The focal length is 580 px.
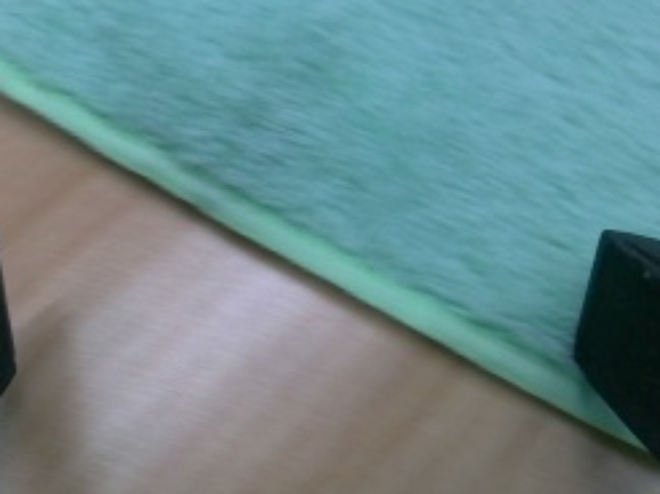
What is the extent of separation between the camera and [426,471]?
97mm

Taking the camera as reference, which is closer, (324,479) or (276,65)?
(324,479)

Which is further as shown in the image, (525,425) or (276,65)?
(276,65)

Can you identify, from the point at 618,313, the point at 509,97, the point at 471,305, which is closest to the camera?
the point at 618,313

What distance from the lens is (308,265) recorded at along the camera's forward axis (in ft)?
0.359

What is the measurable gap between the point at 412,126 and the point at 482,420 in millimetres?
60

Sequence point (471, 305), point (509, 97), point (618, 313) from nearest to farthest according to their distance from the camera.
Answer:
point (618, 313), point (471, 305), point (509, 97)

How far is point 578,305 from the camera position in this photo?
99 mm

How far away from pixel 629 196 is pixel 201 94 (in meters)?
0.085

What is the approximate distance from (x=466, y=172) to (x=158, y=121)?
0.210 ft

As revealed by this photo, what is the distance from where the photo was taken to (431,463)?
0.097 meters

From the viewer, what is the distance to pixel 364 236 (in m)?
0.113

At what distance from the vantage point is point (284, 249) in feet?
0.361

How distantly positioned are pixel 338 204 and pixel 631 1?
9.1cm

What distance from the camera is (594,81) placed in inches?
5.31

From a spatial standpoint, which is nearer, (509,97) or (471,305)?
(471,305)

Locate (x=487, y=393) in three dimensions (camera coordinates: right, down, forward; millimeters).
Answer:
(27, 25, 103)

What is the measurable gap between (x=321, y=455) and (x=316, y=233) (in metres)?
0.041

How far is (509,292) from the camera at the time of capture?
0.102m

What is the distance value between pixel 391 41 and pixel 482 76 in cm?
2.1

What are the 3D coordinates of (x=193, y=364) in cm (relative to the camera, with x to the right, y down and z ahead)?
(-2.4, 2.1, 9.9)

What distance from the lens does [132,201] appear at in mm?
111

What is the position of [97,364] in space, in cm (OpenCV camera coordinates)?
(-4.1, 2.1, 9.7)
